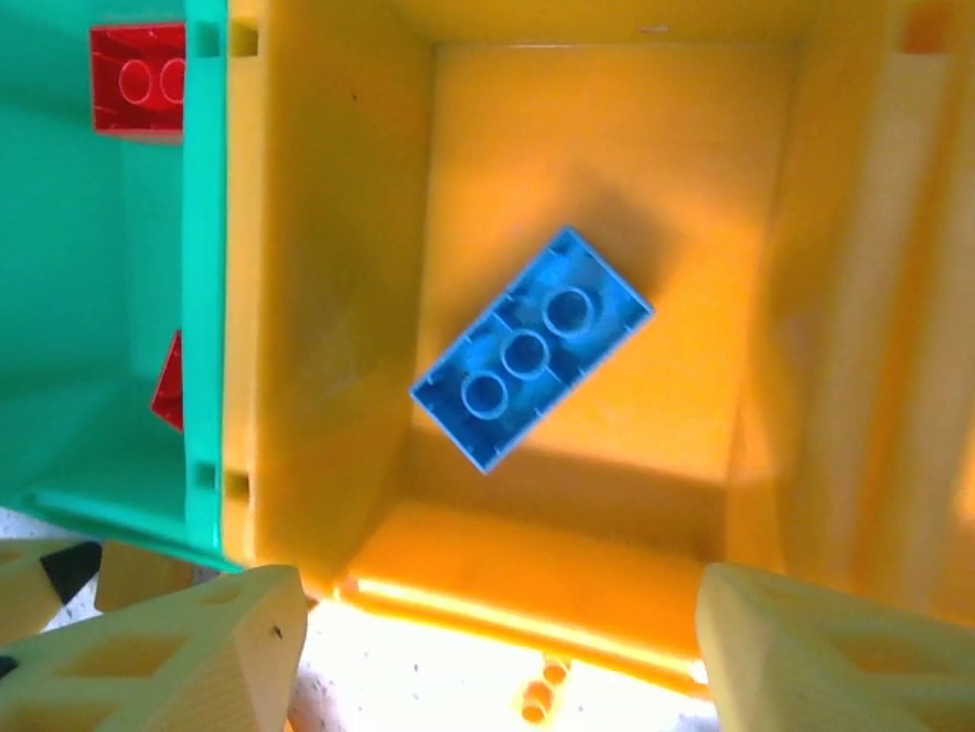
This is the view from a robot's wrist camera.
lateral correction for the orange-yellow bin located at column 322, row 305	left
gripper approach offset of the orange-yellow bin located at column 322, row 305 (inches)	2.5
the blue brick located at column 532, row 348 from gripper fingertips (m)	0.079
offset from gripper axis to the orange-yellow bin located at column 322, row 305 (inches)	1.6 to the left, then 1.0 up
